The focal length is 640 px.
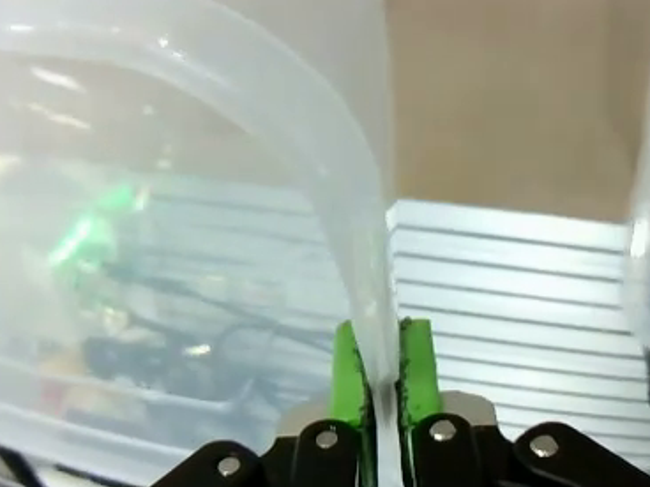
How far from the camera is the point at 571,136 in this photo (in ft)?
1.082

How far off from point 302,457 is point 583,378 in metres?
0.572

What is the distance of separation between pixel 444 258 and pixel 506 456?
47.1cm

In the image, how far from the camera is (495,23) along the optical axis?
307 millimetres

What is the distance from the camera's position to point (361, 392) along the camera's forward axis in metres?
0.130

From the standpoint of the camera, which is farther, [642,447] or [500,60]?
[642,447]

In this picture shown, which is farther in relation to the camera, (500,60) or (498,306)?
(498,306)

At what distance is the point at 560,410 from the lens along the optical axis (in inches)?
25.18

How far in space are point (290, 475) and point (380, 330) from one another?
4.5cm

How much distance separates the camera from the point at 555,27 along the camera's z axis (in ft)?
0.981

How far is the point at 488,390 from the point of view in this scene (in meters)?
0.649

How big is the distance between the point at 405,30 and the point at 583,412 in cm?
48.7

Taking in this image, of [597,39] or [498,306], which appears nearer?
[597,39]

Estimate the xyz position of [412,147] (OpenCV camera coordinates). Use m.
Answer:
(0.049, -0.055, 0.360)

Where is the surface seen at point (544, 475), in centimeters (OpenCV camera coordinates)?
(3.7, 4.0, 10.0)

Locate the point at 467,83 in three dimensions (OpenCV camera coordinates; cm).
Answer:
(7.6, -8.5, 33.0)

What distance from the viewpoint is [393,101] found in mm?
347

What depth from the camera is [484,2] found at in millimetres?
302

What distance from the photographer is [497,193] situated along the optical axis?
362 mm

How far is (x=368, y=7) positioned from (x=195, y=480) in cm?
27.2

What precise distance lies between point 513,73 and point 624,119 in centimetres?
6.6
